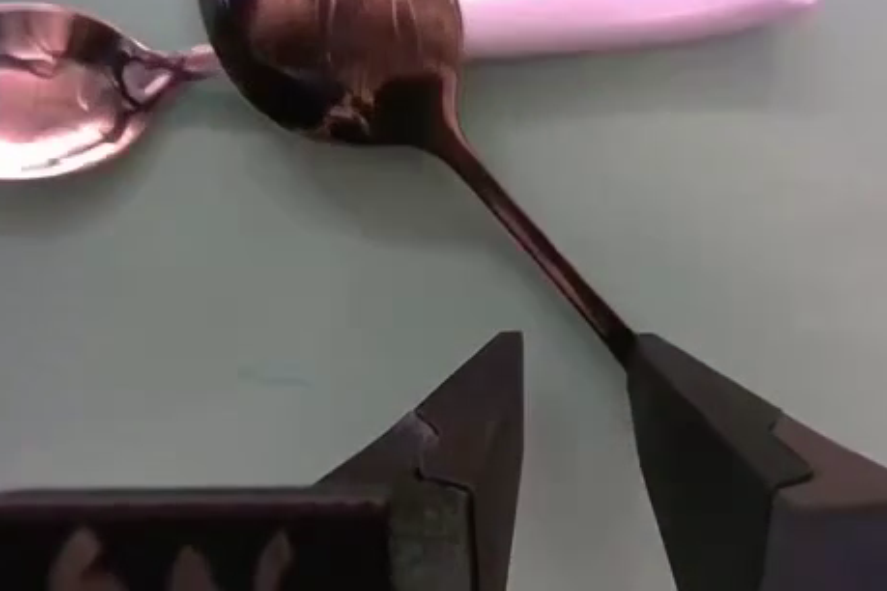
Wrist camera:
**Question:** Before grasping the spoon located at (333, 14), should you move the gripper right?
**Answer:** no

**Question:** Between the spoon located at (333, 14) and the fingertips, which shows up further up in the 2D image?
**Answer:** the spoon located at (333, 14)

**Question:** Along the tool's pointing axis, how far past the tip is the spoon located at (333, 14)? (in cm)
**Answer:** about 0.8 centimeters

